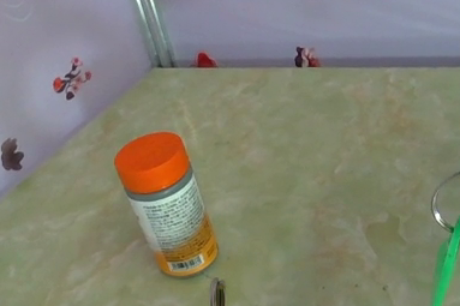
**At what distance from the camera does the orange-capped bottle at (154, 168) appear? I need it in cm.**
32.0 centimetres

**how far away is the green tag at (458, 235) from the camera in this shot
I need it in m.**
0.156 metres

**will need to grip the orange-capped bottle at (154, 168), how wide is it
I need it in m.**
0.048 metres

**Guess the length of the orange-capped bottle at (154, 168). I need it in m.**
0.115 metres

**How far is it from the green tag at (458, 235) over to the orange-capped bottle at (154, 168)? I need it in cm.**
20.5 centimetres

